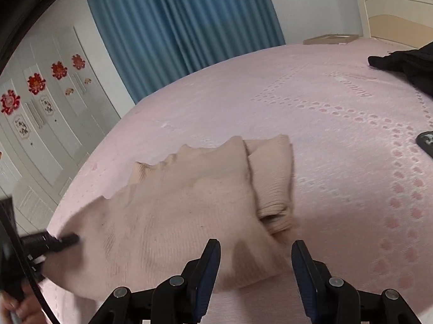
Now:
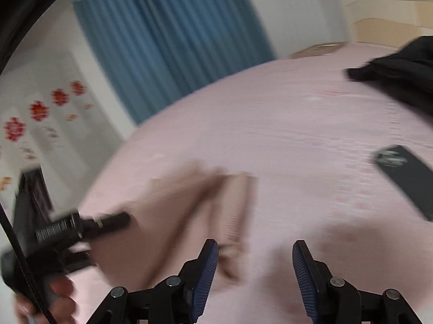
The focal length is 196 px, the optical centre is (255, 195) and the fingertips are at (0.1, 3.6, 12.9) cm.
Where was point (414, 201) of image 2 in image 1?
out of view
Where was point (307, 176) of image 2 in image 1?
[358, 148]
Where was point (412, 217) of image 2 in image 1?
out of view
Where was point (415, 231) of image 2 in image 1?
out of view
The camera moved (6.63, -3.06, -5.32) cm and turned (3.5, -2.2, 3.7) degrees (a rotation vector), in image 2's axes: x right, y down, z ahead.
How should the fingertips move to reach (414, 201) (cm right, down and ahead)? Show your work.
In image 1: out of view, so can't triangulate
Depth ~ 18.4 cm
Right of the camera ~ 19.9 cm
Down from the camera ~ 0.8 cm
From the fingertips = (right, down, depth) - fingertips = (19.9, 0.8, 18.4) - (0.1, 3.6, 12.9) = (19.8, -2.8, 5.5) cm
Between the fingers? no
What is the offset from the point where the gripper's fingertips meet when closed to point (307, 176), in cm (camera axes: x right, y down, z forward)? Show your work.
In image 1: (358, 148)
Lens distortion: too large to triangulate
Depth ~ 28.8 cm
Right of the camera ~ 7.9 cm
Down from the camera ~ -2.8 cm
From the fingertips = (right, down, depth) - fingertips = (7.9, -2.8, 28.8) - (0.1, 3.6, 12.9) = (7.8, -6.4, 15.9) cm
Between the fingers? no
